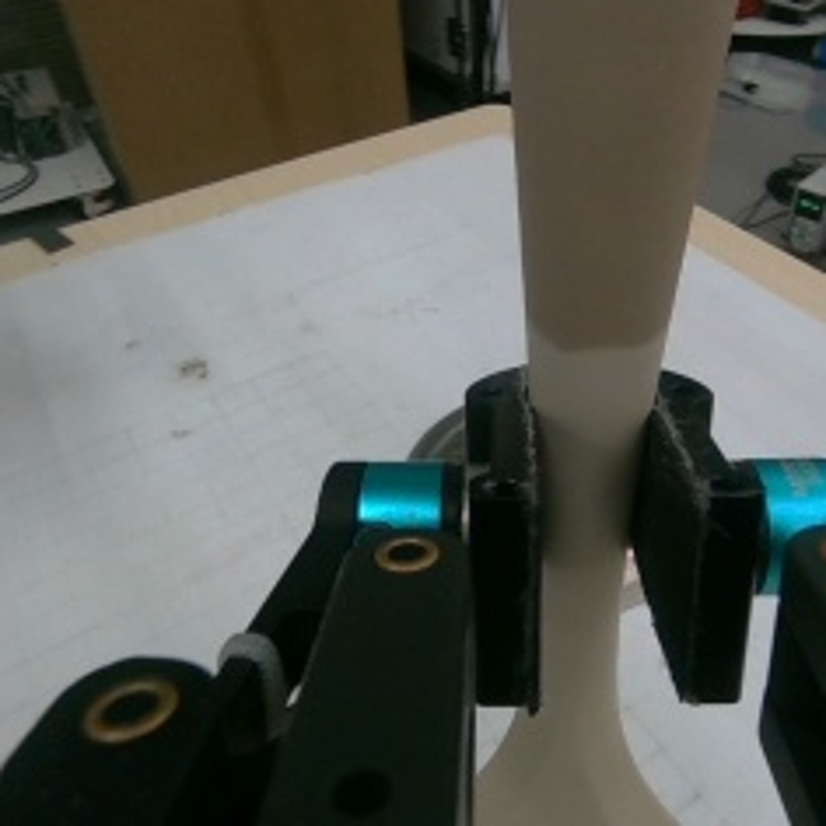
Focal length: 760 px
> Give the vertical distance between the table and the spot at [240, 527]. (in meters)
0.000 m.
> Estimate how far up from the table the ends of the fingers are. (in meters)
0.205 m.
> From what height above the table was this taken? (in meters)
0.286 m.
